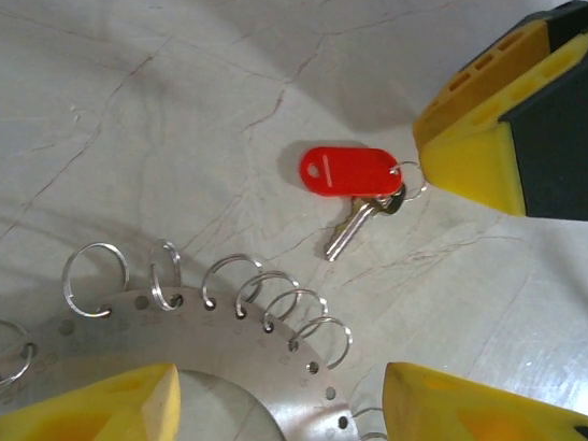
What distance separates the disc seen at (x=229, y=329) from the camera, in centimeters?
14.8

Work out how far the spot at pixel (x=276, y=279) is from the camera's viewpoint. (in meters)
0.161

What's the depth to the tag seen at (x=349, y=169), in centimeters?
18.2

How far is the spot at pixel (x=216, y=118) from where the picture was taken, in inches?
6.5

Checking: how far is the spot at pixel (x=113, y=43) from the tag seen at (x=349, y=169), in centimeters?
10.5

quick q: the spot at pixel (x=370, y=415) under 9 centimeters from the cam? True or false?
False

